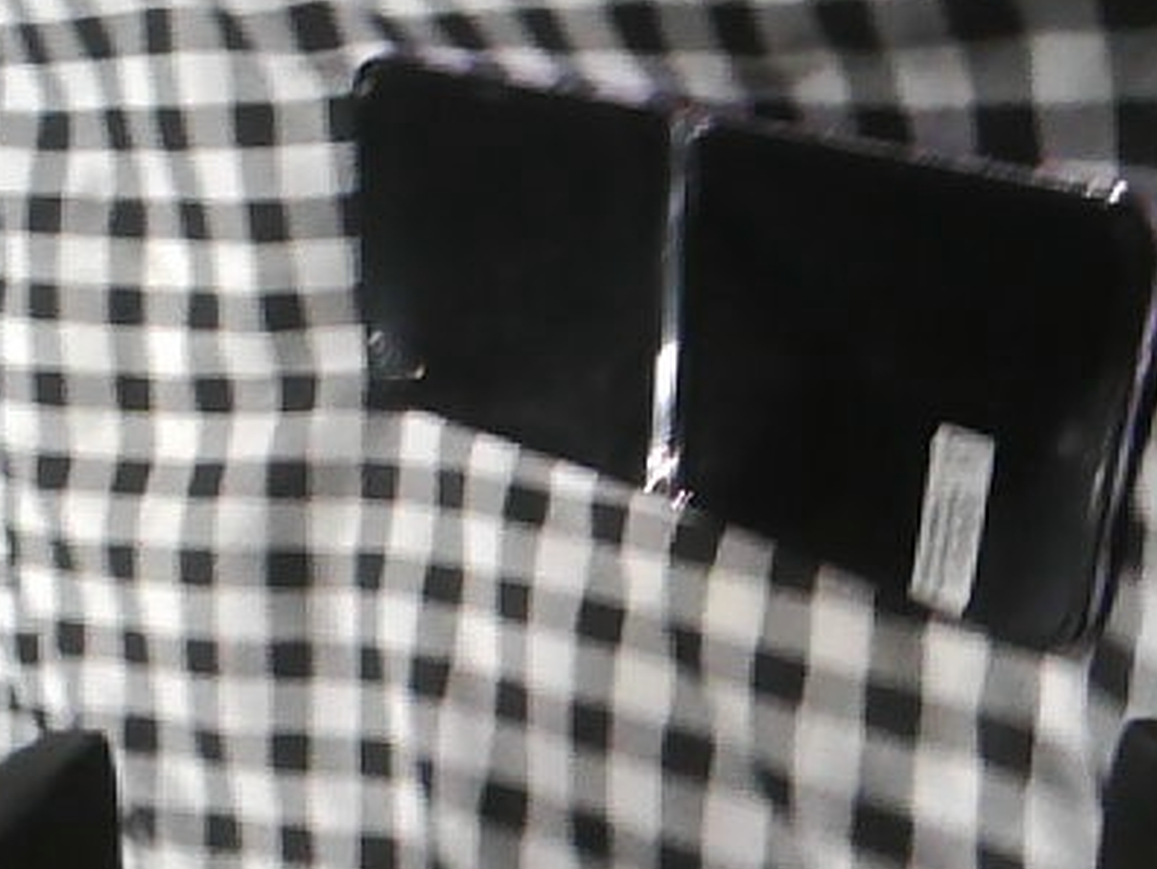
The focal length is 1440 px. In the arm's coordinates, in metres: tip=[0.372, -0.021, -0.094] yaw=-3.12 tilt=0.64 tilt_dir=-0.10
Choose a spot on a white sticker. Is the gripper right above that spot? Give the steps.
White sticker: pixel (951, 517)
Where the gripper would land: (1091, 499)
Error right in the picture ~ -0.022 m
Error up in the picture ~ -0.009 m
Picture right, in the arm's axes = (cos(yaw), sin(yaw)) = (cos(-3.12), sin(-3.12)) = (-1.000, -0.022)
Picture up, in the arm's axes = (-sin(yaw), cos(yaw)) = (0.022, -1.000)
Move = error right * picture right + error up * picture up = -0.022 * (-1.000, -0.022) + (-0.009) * (0.022, -1.000) = (0.022, 0.009) m
New position = tip + move = (0.372, -0.021) + (0.022, 0.009) = (0.394, -0.012) m
Distance to move = sqrt(0.022**2 + 0.009**2) = 0.024 m
Lined up (within 0.02 m)? 0.024 >= 0.02, so no
